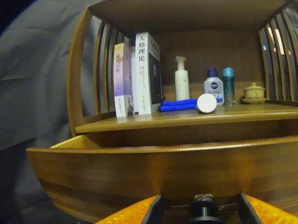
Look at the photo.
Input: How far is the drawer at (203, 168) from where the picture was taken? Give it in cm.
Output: approx. 11.7 cm
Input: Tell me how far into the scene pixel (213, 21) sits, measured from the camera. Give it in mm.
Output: approx. 474 mm
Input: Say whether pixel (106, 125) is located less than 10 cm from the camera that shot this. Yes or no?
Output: no
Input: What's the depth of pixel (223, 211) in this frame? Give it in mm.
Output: approx. 113 mm
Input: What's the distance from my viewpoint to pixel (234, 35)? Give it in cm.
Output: approx. 51.8 cm
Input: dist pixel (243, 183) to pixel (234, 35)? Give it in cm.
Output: approx. 65.3 cm
